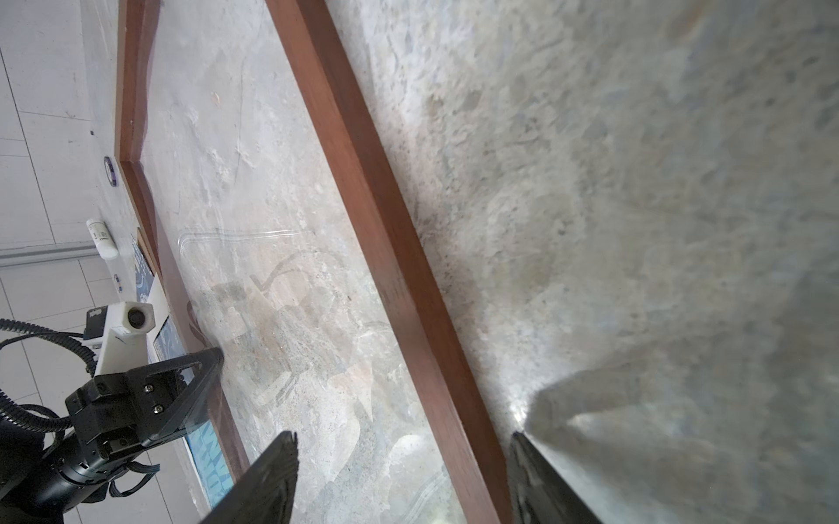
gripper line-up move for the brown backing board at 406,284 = Right 0.002 m; up 0.039 m
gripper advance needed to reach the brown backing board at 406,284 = 0.032 m
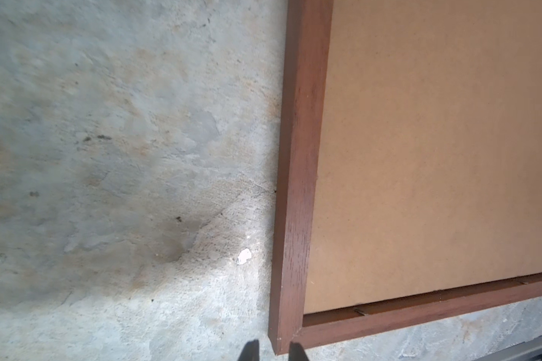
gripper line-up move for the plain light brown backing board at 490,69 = Right 0.129 m; up 0.086 m
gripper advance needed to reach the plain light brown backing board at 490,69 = 0.104 m
